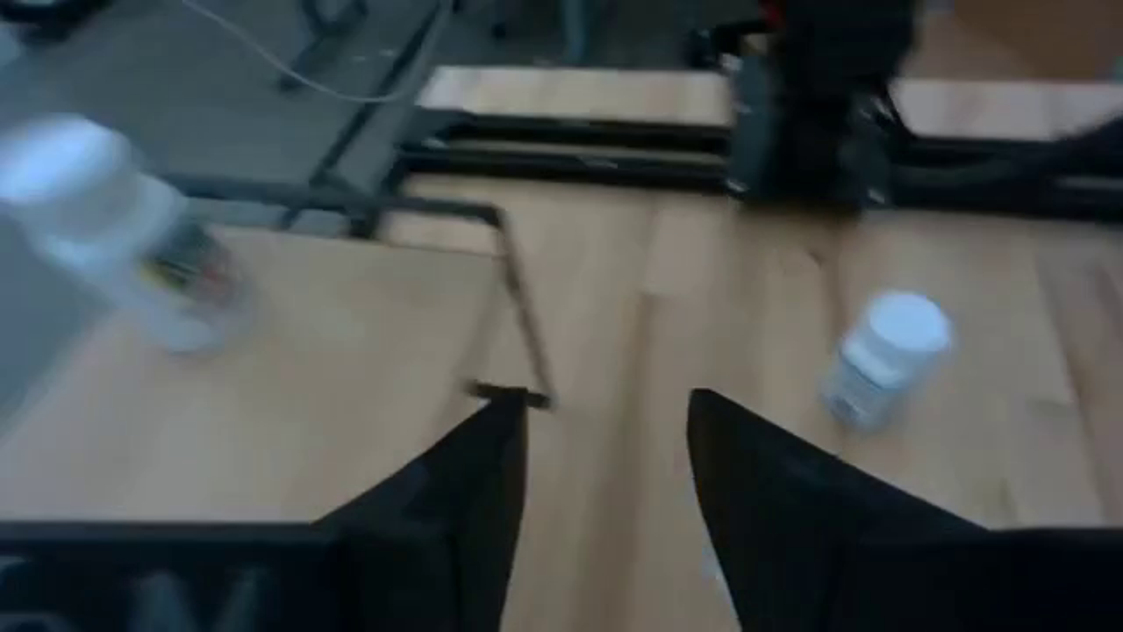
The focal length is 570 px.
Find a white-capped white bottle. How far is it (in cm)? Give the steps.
Location: (107, 222)
Edge pixels: (75, 275), (166, 184)
Apparent size = √((166 − 75)² + (275 − 184)²) = 129 px
True size ≈ 4.6 cm
Distance = focal length × true size ÷ apparent size = 570 × 4.6 ÷ 129 = 20.3 cm
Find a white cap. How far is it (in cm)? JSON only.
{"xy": [67, 169], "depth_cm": 18.8}
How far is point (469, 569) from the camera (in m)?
0.063
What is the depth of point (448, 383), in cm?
23.2
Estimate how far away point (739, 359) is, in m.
0.391
